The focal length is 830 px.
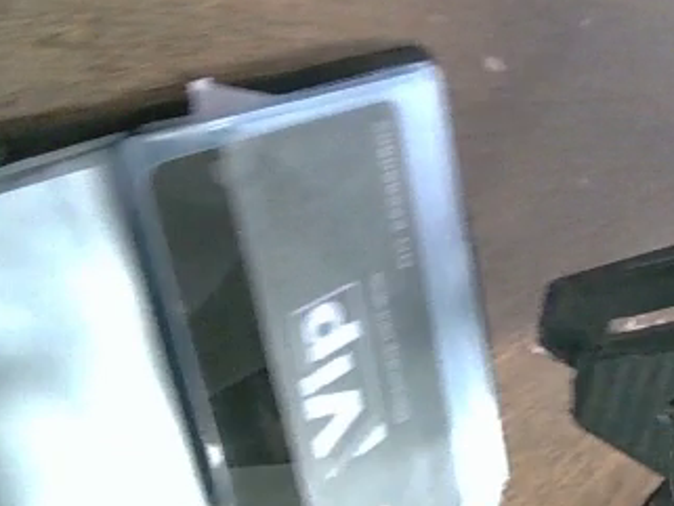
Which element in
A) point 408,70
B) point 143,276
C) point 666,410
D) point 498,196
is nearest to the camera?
point 143,276

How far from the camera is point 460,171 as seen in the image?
193 mm

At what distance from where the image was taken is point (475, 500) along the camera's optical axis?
0.175 metres

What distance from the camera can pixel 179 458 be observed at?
12.1 centimetres

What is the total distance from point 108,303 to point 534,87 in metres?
0.147

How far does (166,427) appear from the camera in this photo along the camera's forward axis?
119 millimetres

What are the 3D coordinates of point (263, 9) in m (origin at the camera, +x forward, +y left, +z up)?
(0.144, 0.012, 0.042)

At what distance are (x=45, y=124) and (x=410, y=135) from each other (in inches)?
2.66

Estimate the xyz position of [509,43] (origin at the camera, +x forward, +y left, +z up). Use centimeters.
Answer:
(21.0, -4.5, 5.4)

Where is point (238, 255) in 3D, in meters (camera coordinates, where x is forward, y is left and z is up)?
(0.125, 0.014, 0.000)

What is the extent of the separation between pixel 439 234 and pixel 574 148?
0.096 meters

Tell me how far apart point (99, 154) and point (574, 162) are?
0.164 m

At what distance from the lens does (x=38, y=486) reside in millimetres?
105

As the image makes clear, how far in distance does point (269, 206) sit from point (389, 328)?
0.121 ft

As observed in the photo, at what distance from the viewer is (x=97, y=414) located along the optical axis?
111 mm

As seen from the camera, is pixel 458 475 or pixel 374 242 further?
pixel 458 475

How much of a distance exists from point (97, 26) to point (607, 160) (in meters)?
0.185

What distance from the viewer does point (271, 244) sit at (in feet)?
0.426

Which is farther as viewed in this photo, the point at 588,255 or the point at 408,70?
the point at 588,255

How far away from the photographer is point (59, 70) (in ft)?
0.380

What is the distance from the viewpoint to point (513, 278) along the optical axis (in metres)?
0.212

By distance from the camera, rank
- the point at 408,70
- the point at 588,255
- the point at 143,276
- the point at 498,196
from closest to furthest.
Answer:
the point at 143,276, the point at 408,70, the point at 498,196, the point at 588,255

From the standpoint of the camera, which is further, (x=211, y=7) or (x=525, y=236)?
(x=525, y=236)
